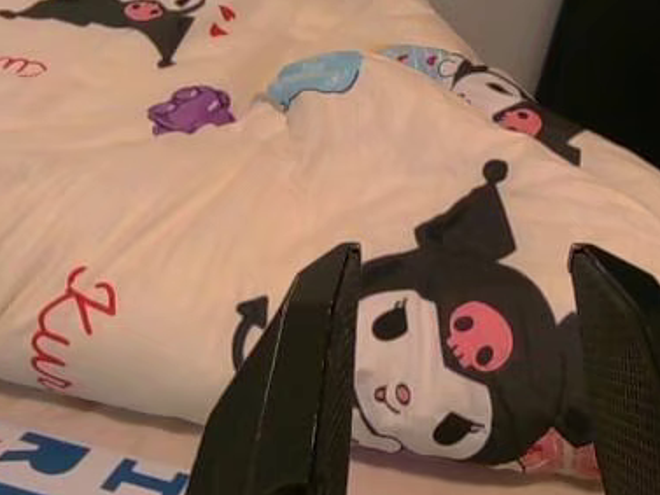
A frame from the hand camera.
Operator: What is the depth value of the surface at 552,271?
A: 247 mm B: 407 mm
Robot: B
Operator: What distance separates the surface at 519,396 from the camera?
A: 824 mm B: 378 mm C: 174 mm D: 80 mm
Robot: B
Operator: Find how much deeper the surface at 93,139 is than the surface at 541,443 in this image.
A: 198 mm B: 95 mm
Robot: A
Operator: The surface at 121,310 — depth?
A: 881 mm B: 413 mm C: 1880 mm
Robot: B
